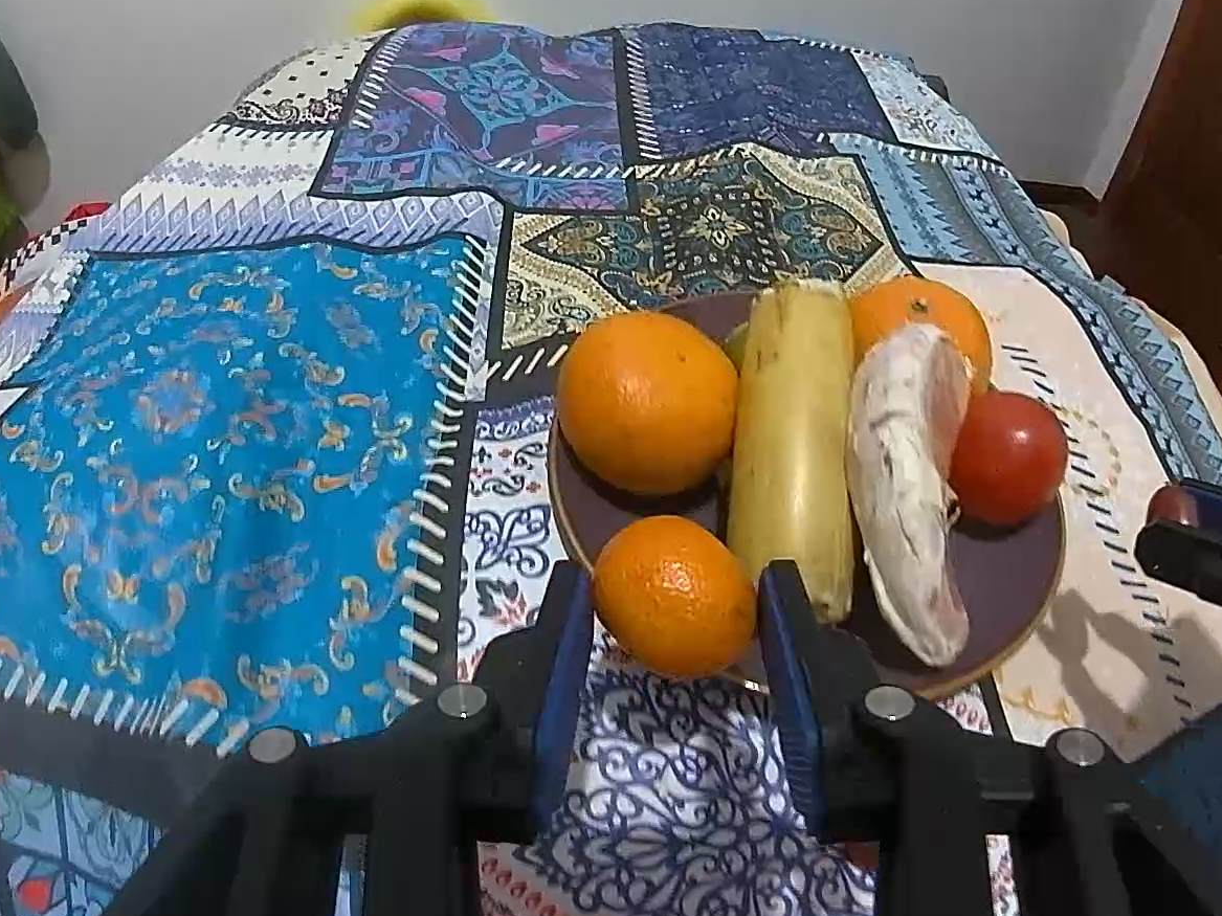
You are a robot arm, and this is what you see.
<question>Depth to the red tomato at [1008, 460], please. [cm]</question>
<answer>20.1</answer>
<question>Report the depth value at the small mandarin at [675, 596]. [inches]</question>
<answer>4.9</answer>
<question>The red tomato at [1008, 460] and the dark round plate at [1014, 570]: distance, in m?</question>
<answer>0.040</answer>
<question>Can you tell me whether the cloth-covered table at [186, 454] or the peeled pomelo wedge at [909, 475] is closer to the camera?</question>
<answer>peeled pomelo wedge</answer>
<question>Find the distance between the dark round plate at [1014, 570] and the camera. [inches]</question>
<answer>8.0</answer>
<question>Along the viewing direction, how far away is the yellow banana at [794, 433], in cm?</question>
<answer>18.0</answer>
